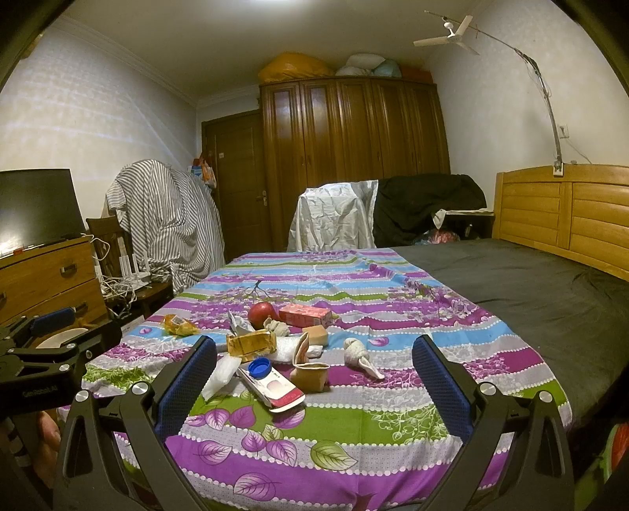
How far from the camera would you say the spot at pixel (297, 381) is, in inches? 12.7 in from the camera.
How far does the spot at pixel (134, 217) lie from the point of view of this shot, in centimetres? Its depth is about 132.8 cm.
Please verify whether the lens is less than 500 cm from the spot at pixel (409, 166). Yes
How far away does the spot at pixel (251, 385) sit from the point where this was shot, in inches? Around 12.6 in.
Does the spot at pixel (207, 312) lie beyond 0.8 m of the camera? No
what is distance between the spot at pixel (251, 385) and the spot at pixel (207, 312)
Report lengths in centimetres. Straight line: 39.6 cm.
